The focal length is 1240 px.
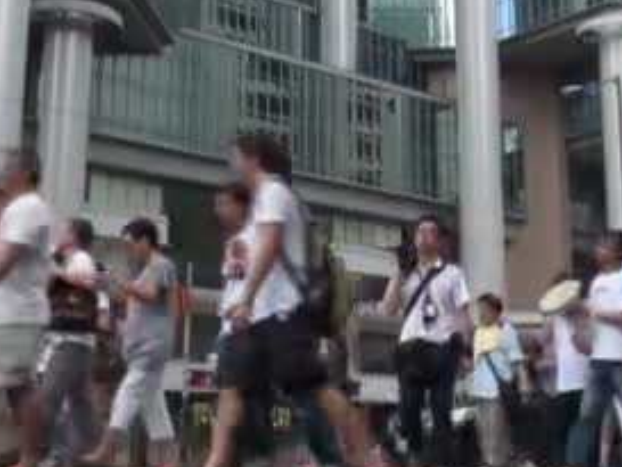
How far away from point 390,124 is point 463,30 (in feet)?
20.1

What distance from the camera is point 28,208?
6899mm

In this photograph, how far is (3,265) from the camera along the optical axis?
6.83m

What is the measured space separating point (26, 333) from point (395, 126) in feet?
149

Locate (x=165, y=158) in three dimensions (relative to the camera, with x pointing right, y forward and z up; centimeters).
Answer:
(-518, 4462, 269)

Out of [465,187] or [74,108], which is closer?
[74,108]

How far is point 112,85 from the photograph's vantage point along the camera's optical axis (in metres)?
43.4

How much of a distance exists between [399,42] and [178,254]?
52.3 feet

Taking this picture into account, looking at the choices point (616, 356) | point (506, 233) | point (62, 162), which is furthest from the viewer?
point (506, 233)

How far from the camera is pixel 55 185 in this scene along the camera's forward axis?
35688mm

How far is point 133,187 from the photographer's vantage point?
145 feet

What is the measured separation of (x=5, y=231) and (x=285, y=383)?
180 centimetres

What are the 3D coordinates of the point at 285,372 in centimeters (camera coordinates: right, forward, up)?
(-12, 620, -69)

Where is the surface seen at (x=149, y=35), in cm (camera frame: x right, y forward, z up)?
(-533, 4125, 656)

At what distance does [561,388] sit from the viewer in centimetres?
923

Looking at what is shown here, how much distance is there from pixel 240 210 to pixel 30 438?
1.71m

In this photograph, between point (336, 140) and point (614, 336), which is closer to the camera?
point (614, 336)

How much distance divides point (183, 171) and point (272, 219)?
39.2m

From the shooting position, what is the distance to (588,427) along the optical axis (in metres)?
8.23

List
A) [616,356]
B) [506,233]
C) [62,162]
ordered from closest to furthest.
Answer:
1. [616,356]
2. [62,162]
3. [506,233]

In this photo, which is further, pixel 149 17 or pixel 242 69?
pixel 242 69

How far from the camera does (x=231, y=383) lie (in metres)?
6.15

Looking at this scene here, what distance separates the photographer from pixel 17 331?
22.6 ft
